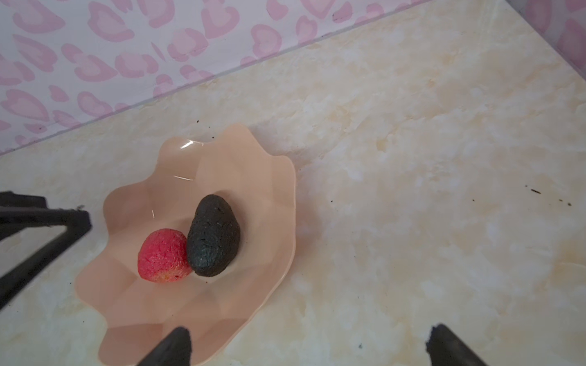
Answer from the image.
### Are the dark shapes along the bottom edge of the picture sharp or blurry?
Blurry

### As seen in the photo, which lies farther from the camera: point (521, 364) or point (343, 227)?
point (343, 227)

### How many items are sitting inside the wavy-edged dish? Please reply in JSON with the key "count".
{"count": 2}

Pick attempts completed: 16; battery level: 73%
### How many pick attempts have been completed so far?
16 pick attempts

### Estimate depth: the red fruit at (165, 254). (Unit: mm) Roughly is fine. Just the number.
298

### Camera-to-peach-pink fruit bowl at (257, 176) range, in mm? Roughly is fine. Just the number.
338

### Which is closer to where the photo was taken from, point (185, 331) or point (236, 254)?
point (185, 331)

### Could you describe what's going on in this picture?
A peach-pink dish with a wavy rim sits on a cream, marble-patterned surface, holding a reddish-pink round item and a dark, bumpy oval one that looks like an avocado. Behind it is a pale backdrop printed with pink hearts. Dark gripper parts show at the left and bottom edges.

